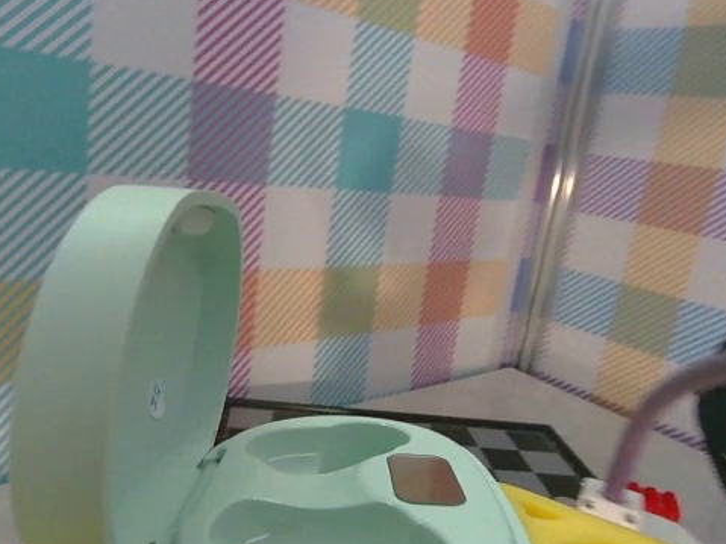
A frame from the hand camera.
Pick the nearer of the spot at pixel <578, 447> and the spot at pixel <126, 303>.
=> the spot at pixel <126, 303>
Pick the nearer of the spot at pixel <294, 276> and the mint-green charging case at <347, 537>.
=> the mint-green charging case at <347, 537>
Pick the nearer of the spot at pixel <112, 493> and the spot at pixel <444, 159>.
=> the spot at pixel <112, 493>
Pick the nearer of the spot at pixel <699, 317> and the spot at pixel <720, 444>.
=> the spot at pixel <720, 444>
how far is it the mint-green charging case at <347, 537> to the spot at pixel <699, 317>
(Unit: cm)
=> around 87.1 cm
